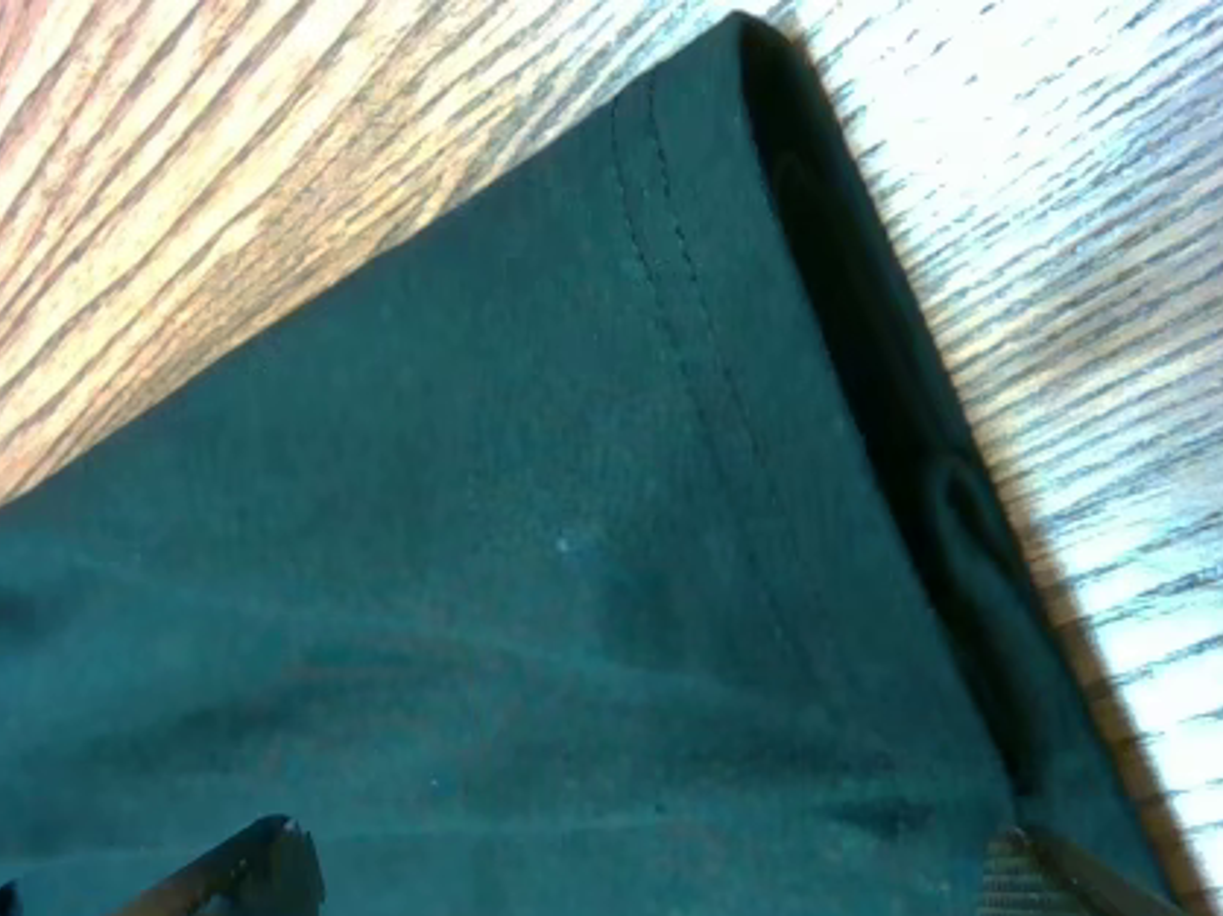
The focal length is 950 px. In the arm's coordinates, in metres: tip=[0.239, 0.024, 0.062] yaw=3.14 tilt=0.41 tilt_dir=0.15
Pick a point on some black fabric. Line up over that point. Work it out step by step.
Black fabric: pixel (724, 659)
Spot straight below the gripper: (828, 546)
Error right in the image ≈ -0.013 m
Error up in the image ≈ -0.020 m
Image right, in the arm's axes = (cos(yaw), sin(yaw)) = (cos(3.14), sin(3.14)) = (-1.000, 0.002)
Image up, in the arm's axes = (-sin(yaw), cos(yaw)) = (-0.002, -1.000)
Move = error right × image right + error up × image up = -0.013 × (-1.000, 0.002) + (-0.020) × (-0.002, -1.000) = (0.013, 0.020) m
New position = tip + move = (0.239, 0.024) + (0.013, 0.020) = (0.252, 0.044) m
Distance to move = √(0.013² + 0.020²) = 0.024 m
Already lined up (within 0.02 m)? 0.024 ≥ 0.02, so no
